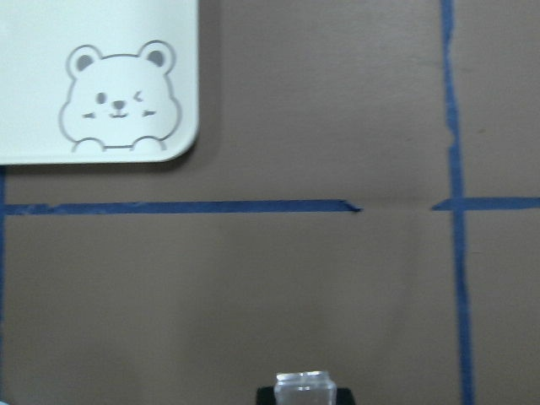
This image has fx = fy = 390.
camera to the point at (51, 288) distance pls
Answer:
It's about 34.5 centimetres away.
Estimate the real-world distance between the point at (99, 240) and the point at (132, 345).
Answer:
About 9.6 centimetres, straight-line.
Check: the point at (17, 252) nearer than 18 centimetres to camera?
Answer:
no
